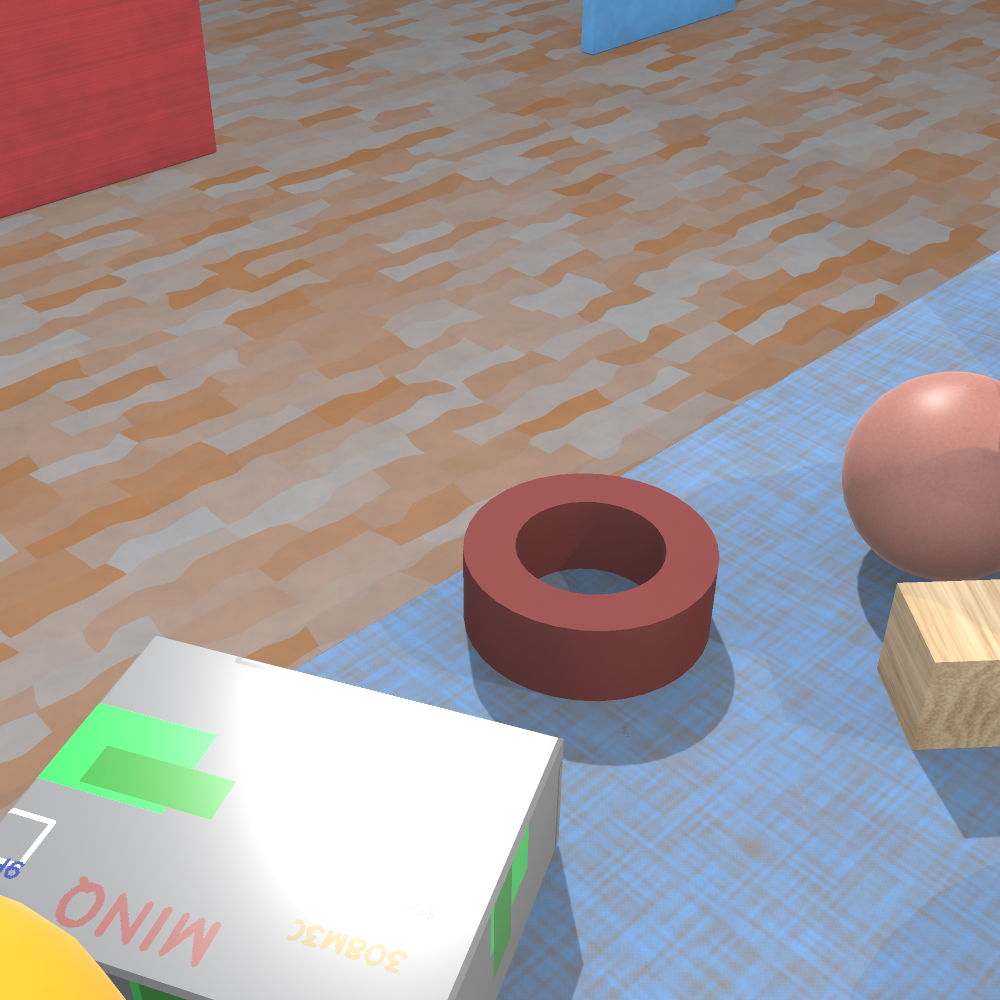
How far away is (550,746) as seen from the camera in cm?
22.5

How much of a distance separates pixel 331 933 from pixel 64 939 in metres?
0.044

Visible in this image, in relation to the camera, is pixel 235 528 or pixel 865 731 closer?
pixel 865 731

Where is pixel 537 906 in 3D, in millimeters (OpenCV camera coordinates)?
(7, 70, 232)

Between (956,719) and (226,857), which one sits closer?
(226,857)

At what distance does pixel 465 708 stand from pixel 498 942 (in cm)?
6.8

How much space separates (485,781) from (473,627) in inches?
2.62

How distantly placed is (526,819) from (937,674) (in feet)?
0.290

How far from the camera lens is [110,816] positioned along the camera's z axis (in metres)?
0.212

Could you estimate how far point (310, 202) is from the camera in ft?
8.103

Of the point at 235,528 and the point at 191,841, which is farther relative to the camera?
the point at 235,528

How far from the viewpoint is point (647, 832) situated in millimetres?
245

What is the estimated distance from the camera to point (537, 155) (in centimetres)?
266.6

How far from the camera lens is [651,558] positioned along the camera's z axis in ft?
0.966

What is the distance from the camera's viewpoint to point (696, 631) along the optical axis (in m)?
0.275

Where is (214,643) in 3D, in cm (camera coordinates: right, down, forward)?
(-31.8, 16.0, 149.0)

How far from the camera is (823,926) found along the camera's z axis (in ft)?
0.751
